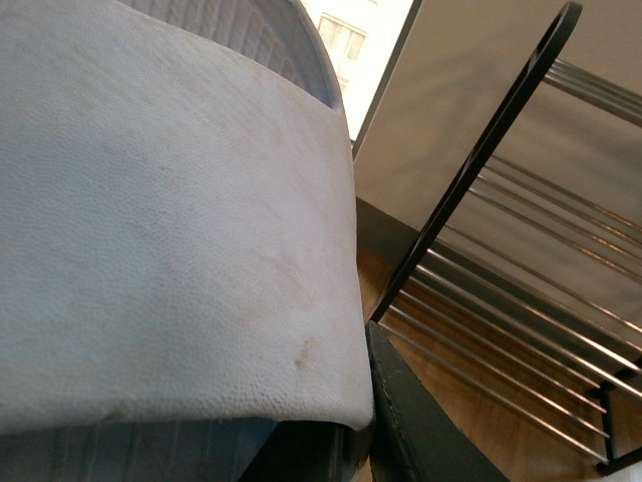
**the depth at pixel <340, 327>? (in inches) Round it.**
About 3 inches.

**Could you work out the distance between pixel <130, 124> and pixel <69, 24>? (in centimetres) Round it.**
About 2 centimetres.

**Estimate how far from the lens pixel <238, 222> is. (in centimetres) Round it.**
About 6 centimetres.

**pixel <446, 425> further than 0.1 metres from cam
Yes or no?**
No.

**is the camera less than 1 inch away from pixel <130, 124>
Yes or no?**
No.

